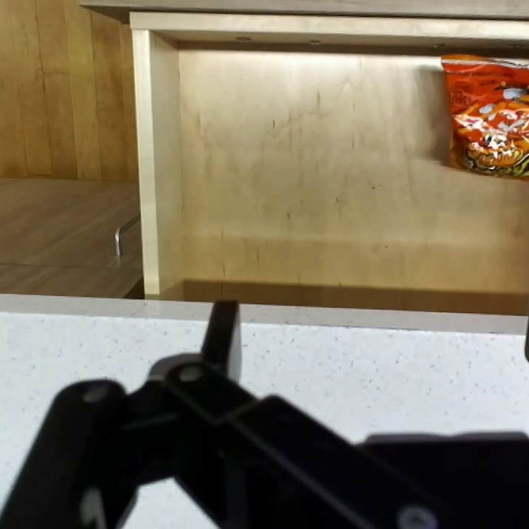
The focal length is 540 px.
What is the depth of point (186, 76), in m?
0.485
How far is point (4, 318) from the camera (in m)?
0.392
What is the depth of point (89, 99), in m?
1.178
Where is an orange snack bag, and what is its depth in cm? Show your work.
Position in the image: (518, 103)
Edges: (511, 177), (526, 65)
Size in the image = √((526 - 511)² + (177 - 65)²) = 113 px
Physical size ≈ 9.0 cm
Distance = focal length × physical size / size in the image = 540 × 9.0 / 113 = 43.0 cm
